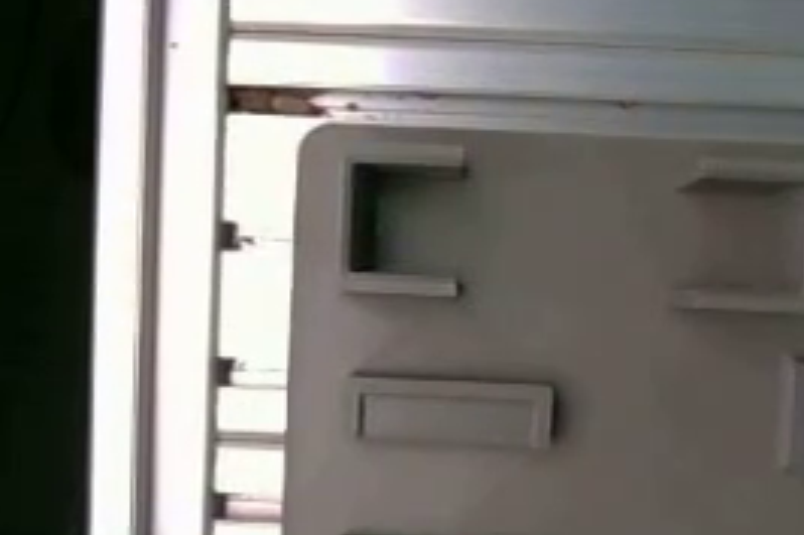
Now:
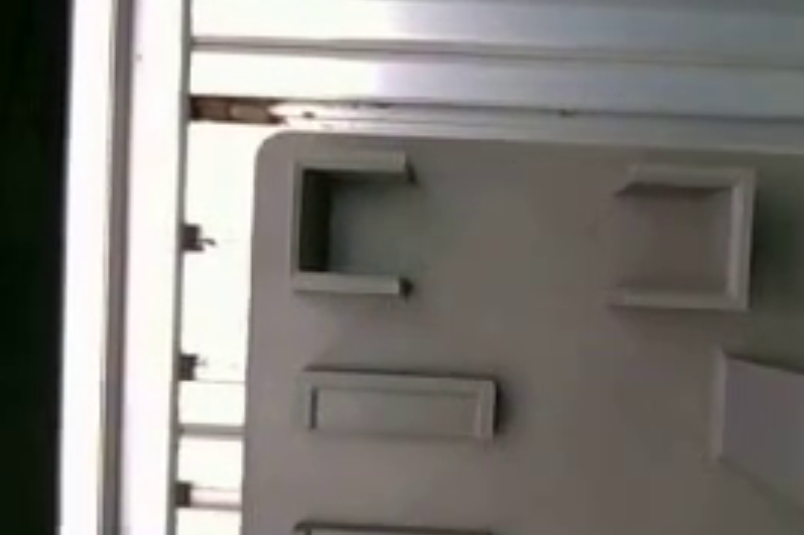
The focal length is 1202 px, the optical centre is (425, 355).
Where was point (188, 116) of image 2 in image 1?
[227, 107]
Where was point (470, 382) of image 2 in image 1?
[526, 388]
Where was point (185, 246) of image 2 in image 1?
[223, 244]
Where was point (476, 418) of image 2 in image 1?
[532, 426]
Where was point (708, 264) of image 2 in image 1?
[781, 264]
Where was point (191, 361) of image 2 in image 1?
[229, 365]
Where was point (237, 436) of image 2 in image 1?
[278, 445]
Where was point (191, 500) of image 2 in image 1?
[229, 511]
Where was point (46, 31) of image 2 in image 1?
[54, 24]
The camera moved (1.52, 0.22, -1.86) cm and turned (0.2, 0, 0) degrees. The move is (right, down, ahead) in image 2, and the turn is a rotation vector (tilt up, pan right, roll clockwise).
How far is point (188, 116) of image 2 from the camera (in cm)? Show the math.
In image 1: (227, 107)
Lens distortion: small
With the camera's turn undone = (227, 107) rotated by (-0.2, 0, 0) degrees = (227, 111)
Parallax in x = 227 - 188 = 39 px
Pixels from centre = 227 - 425 = -198 px
Depth = (focal length * move right - pixels from centre * move ahead) / parallax = (1202 * 1.52 - (-198) * (-1.86)) / 39 = (1827.04 - 368.28) / 39 = 1458.76 / 39 = 37.4 cm
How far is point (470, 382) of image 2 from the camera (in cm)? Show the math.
In image 1: (526, 388)
Lens distortion: small
With the camera's turn undone = (526, 388) rotated by (-0.2, 0, 0) degrees = (526, 392)
Parallax in x = 526 - 470 = 56 px
Pixels from centre = 526 - 425 = 101 px
Depth = (focal length * move right - pixels from centre * move ahead) / parallax = (1202 * 1.52 - 101 * (-1.86)) / 56 = (1827.04 - (-187.86)) / 56 = 2014.9 / 56 = 36.0 cm
